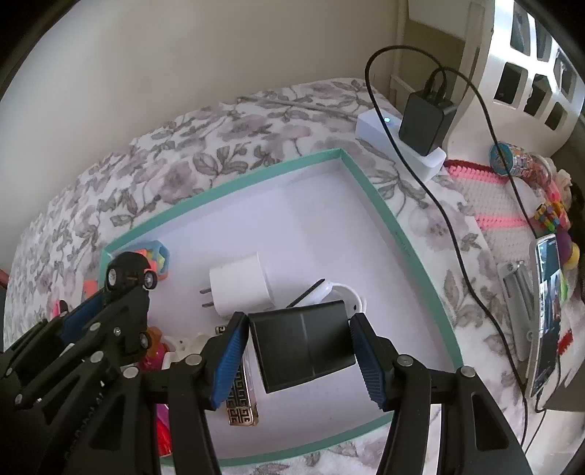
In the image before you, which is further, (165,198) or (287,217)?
(165,198)

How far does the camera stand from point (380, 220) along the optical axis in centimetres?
19.1

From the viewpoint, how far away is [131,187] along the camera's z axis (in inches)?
10.08

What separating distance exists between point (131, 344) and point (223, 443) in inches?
4.50

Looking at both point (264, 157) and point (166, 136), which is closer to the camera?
point (264, 157)

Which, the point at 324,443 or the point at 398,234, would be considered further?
the point at 398,234

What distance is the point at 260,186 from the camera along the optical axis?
21.7cm

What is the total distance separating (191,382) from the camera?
6.3 cm

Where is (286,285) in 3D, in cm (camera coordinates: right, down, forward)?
(-0.8, 2.3, 18.5)

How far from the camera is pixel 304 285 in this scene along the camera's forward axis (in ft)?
0.60

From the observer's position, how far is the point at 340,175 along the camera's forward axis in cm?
22.4

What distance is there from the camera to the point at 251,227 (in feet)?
0.69

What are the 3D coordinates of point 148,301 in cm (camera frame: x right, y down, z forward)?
(-9.4, 2.8, 11.9)

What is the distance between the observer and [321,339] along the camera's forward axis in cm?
10.7

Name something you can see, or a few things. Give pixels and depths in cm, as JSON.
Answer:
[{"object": "black box", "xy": [303, 346], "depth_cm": 10.3}, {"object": "teal tray", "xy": [369, 190], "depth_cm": 19.0}]

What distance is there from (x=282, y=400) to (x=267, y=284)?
0.304 ft

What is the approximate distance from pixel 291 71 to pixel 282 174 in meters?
0.32

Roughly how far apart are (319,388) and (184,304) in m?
0.14
